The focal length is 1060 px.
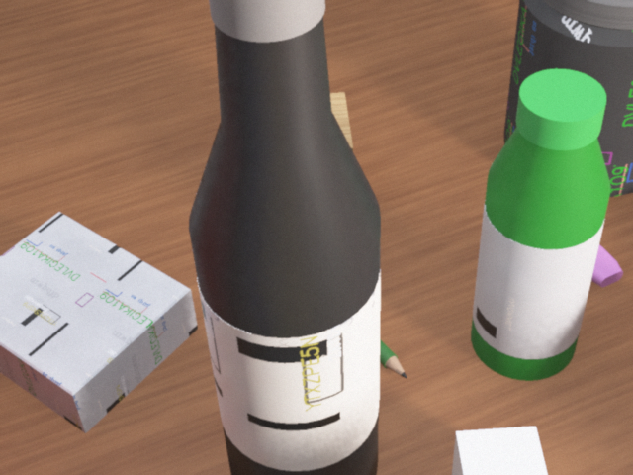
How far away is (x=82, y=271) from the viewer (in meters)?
0.468

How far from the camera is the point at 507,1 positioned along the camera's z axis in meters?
0.655

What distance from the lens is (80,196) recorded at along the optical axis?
544 mm

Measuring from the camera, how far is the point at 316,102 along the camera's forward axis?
11.27 inches

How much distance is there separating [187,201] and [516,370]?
191 mm

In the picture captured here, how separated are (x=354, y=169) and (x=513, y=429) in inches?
5.59

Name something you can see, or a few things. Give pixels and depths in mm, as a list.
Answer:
- bottle [541, 229]: 388 mm

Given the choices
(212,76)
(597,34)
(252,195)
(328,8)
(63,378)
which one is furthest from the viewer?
(328,8)

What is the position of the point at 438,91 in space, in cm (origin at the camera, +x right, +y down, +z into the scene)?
(6.9, -8.2, 59.5)

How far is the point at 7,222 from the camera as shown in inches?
20.97

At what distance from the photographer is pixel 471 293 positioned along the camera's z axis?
1.602ft

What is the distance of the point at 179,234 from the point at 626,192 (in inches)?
8.72

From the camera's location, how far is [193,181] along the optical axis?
549 mm

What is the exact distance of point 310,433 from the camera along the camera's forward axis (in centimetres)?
36.3

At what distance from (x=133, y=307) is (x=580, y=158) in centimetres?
19.7

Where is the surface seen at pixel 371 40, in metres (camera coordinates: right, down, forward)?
(0.033, -0.118, 0.632)

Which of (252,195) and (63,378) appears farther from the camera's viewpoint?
(63,378)

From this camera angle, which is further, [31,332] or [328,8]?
[328,8]
